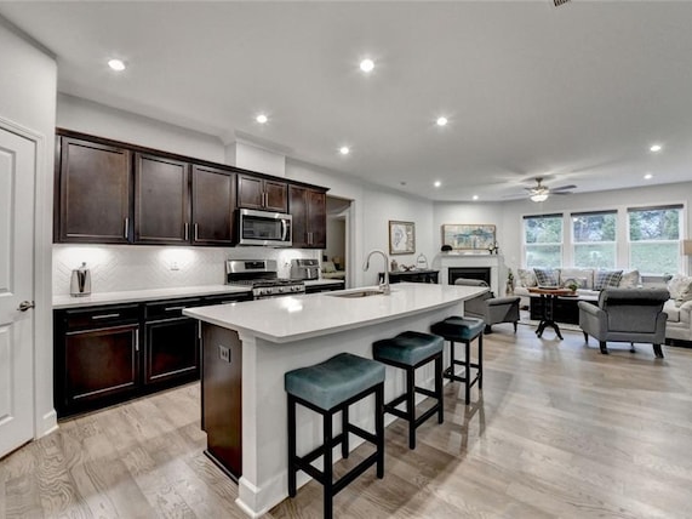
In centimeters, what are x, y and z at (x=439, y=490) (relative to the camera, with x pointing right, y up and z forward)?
(52, -128, 178)

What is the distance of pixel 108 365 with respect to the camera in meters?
2.85

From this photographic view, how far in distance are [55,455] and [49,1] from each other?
9.25 ft

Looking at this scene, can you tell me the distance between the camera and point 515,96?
2936mm

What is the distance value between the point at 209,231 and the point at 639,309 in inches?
213

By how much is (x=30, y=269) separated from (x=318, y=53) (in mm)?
2547

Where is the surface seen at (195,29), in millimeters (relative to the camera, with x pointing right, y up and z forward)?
(-981, 1510, 2180)

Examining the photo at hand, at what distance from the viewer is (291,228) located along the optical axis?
4531 millimetres

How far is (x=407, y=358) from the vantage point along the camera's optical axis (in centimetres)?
214

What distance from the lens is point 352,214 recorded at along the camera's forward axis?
6.13 m

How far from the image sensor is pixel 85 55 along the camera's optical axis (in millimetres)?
2499

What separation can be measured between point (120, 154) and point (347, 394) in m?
3.06

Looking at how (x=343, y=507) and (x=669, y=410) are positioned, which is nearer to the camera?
(x=343, y=507)

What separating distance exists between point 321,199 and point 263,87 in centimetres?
228

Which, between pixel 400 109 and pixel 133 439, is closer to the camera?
pixel 133 439

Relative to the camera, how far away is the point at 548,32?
2.08 m

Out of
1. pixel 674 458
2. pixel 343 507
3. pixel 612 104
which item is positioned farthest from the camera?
pixel 612 104

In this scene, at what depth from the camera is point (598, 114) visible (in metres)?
3.26

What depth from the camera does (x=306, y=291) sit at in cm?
442

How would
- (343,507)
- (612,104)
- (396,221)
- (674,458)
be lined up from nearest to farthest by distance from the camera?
(343,507) → (674,458) → (612,104) → (396,221)

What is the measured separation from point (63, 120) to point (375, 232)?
4834mm

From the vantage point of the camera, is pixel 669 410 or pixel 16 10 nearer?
pixel 16 10

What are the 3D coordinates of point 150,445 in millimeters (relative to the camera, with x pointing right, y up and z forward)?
(-1337, -1282, 2300)
